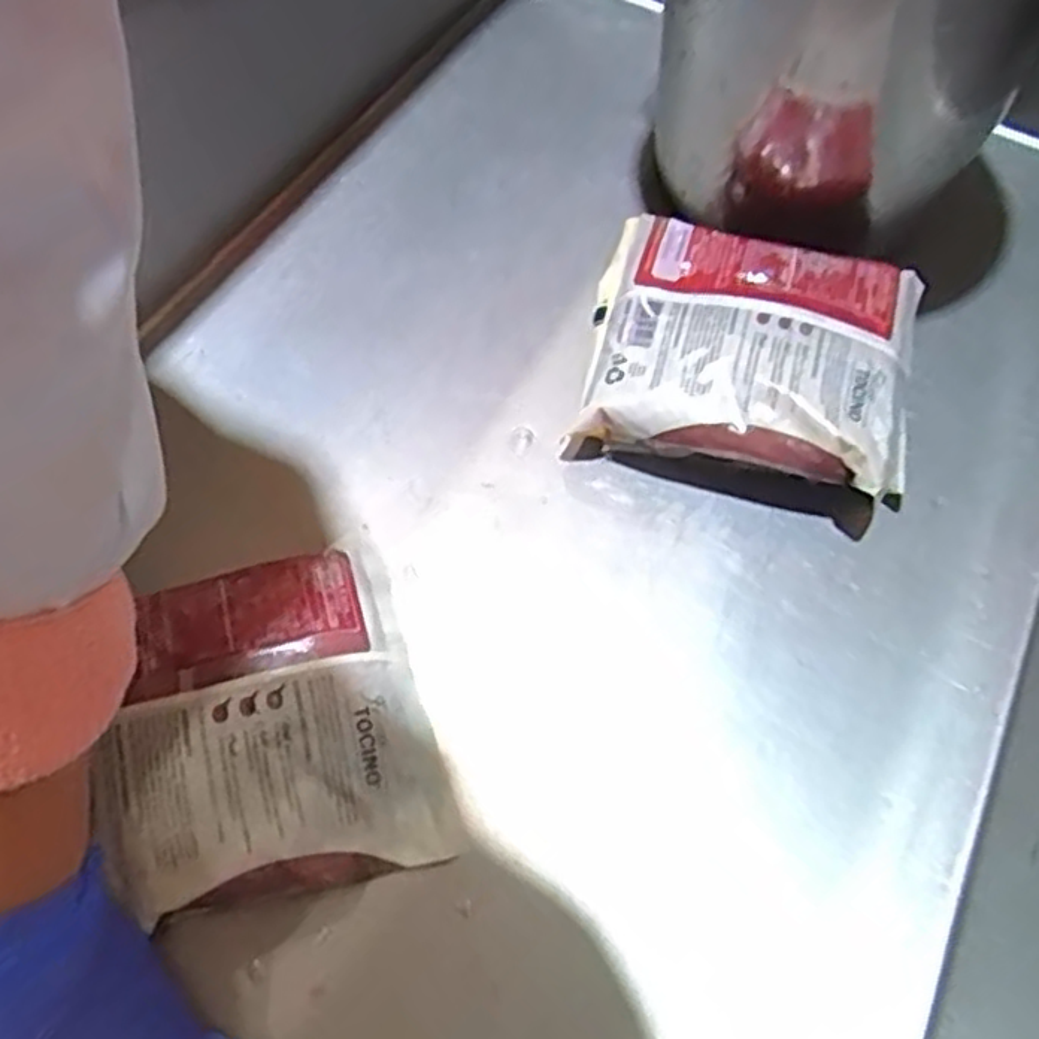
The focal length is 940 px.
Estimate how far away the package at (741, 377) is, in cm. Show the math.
Endpoints: (589, 361), (906, 436)
Real size ≈ 16.7 cm
Size in the image = √((906 - 589)² + (436 - 361)²) = 326 px
Depth = focal length · real size / size in the image = 940 · 16.7 / 326 = 48.2 cm
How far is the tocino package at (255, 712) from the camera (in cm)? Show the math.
Endpoints: (94, 831), (437, 743)
Real size ≈ 14.5 cm
Size in the image = √((437 - 94)² + (831 - 743)²) = 354 px
Depth = focal length · real size / size in the image = 940 · 14.5 / 354 = 38.5 cm
